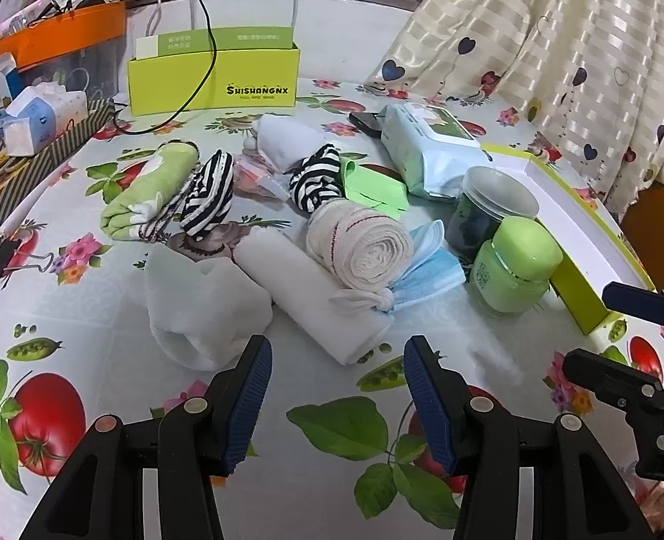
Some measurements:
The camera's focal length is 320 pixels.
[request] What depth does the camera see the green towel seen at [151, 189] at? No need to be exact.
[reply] Roughly 0.21 m.
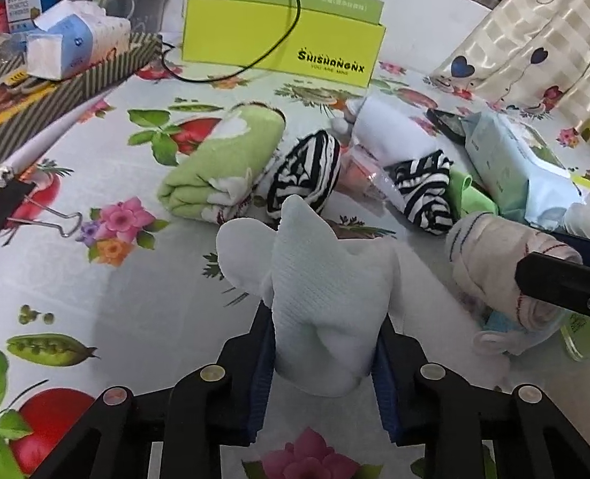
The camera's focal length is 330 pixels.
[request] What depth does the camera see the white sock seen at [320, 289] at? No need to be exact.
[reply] Roughly 0.09 m.
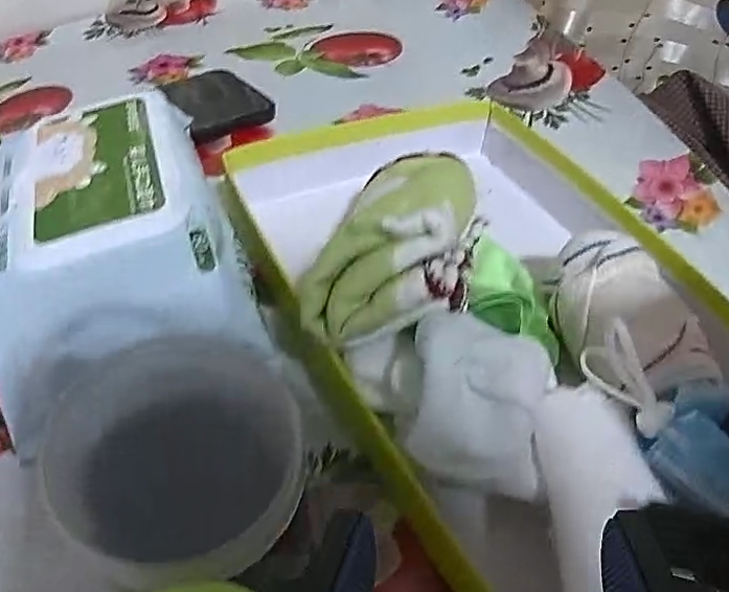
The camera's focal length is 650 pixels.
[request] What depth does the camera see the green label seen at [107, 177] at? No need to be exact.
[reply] Roughly 0.22 m.
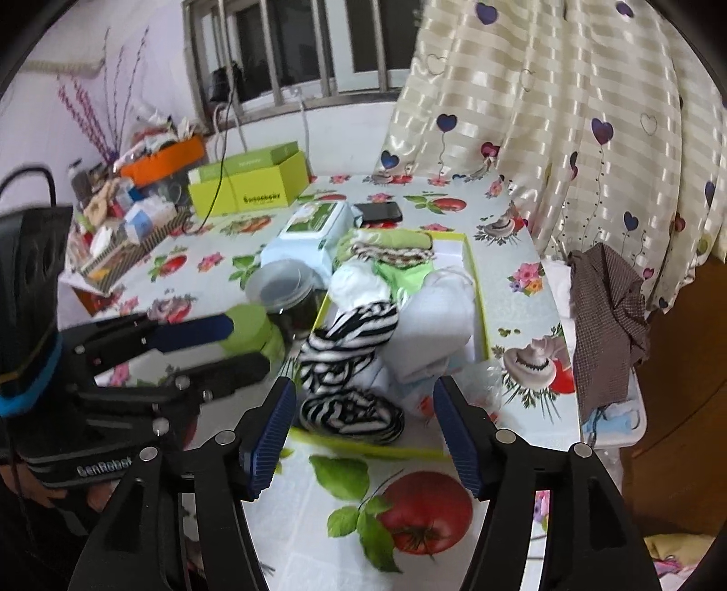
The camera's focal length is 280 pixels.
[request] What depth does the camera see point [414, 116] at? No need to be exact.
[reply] Roughly 0.49 m.
